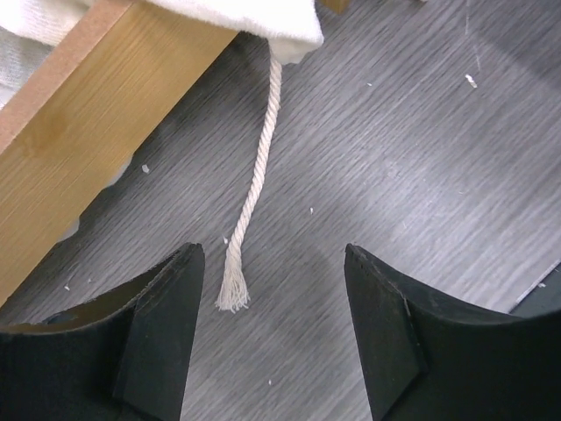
### Which sits in front relative to the camera, the spot at pixel x=242, y=130 or the spot at pixel x=24, y=32?
The spot at pixel x=24, y=32 is nearer the lens.

### Tell me the distance from the viewpoint to the spot at pixel x=534, y=39. I need it in cm.
I'd estimate 18.3 centimeters.

### Is the spot at pixel x=530, y=161 out past 41 centimeters from the camera?
no

